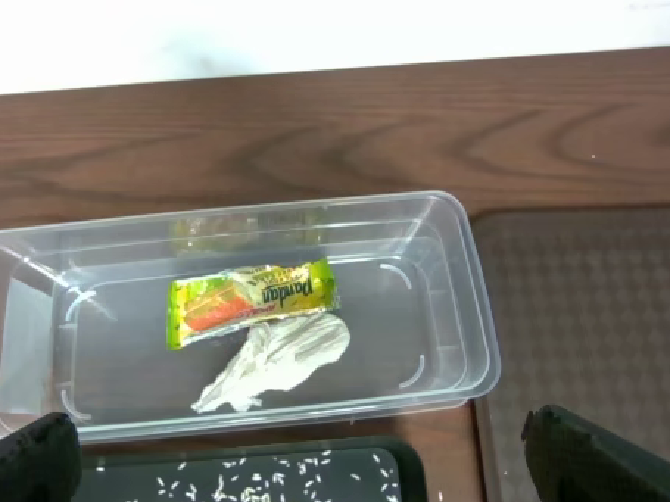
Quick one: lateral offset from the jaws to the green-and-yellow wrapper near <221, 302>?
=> 5.9 cm to the left.
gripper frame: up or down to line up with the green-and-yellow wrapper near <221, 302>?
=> Down.
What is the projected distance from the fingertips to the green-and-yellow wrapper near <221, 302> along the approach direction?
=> 25.1 cm.
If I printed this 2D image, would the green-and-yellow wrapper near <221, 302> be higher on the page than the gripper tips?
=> Yes.
